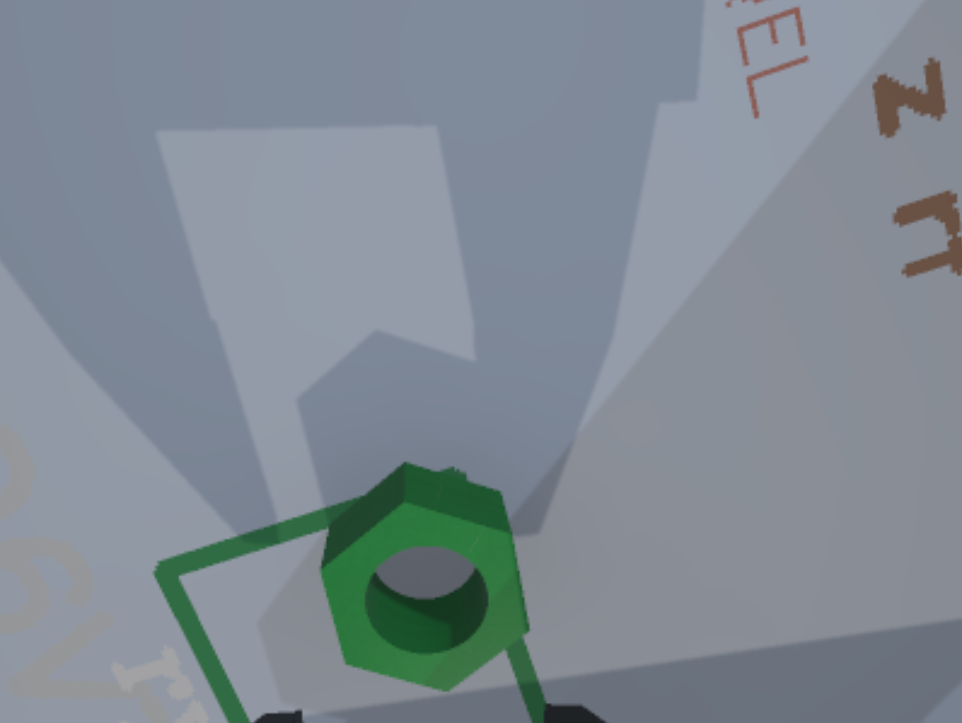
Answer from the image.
Right now, the nut is 1.3 centimetres from the gripper tips.
